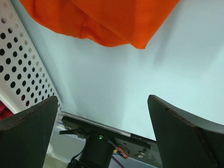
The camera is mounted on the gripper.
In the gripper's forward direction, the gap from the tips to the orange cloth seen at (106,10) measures 4.1 centimeters.
